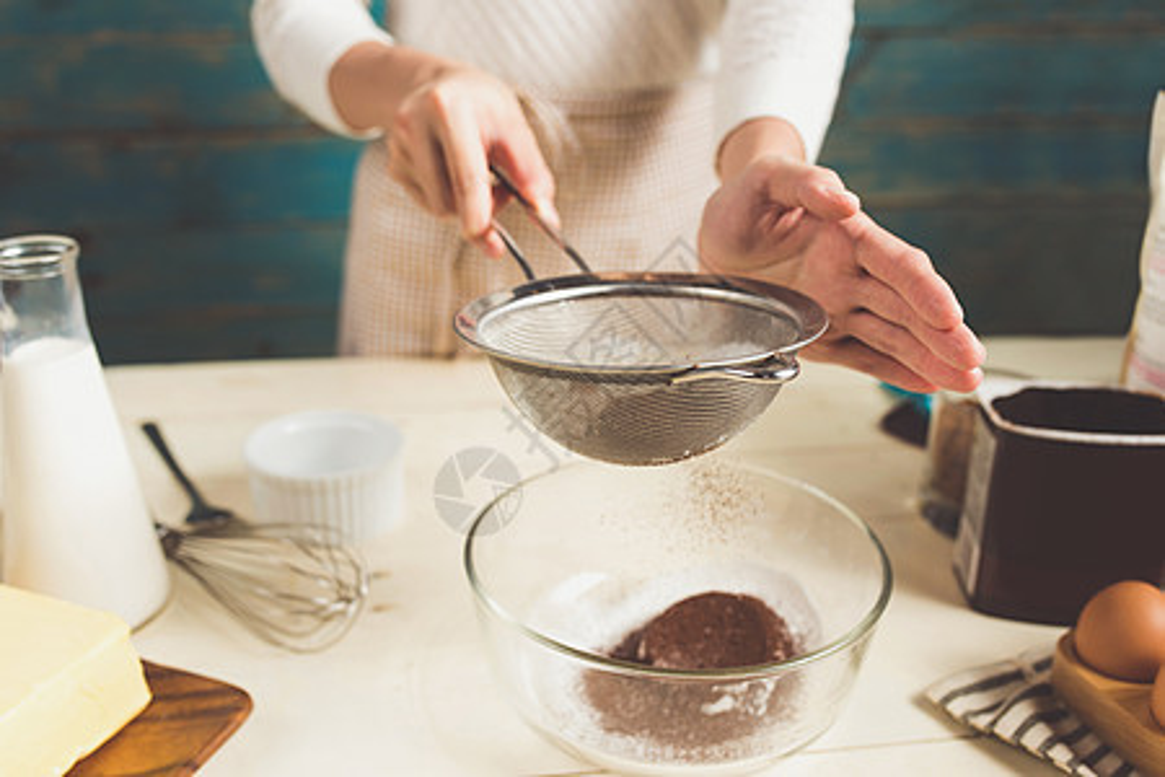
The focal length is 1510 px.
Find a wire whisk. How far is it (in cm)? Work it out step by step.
Pixel: (267, 568)
Edges: (143, 431), (353, 622)
Span in pixels = √((353 − 143)² + (622 − 431)²) = 284 px
Real span ≈ 15.9 cm
Distance from the camera = focal length × real span / span in pixels = 1510 × 15.9 / 284 = 84.5 cm
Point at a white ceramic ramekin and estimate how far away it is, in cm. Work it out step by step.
Pixel: (327, 472)
Edges: (244, 454), (402, 485)
Span in pixels = √((402 − 244)² + (485 − 454)²) = 161 px
Real span ≈ 9.5 cm
Distance from the camera = focal length × real span / span in pixels = 1510 × 9.5 / 161 = 89.1 cm
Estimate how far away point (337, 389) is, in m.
1.088
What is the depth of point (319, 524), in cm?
87.5
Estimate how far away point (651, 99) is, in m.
1.187
